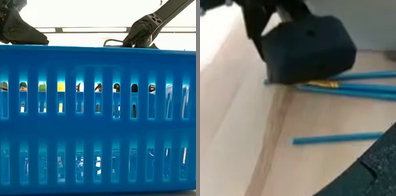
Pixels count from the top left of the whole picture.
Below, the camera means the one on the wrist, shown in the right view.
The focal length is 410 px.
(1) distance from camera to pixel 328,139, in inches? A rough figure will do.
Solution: 14
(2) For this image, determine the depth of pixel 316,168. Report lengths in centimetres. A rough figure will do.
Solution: 34
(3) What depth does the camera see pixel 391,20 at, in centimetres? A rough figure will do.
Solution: 39
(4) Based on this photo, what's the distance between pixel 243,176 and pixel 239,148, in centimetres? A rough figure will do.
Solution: 3
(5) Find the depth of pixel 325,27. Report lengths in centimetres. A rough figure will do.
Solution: 31
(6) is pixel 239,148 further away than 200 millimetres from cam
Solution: yep
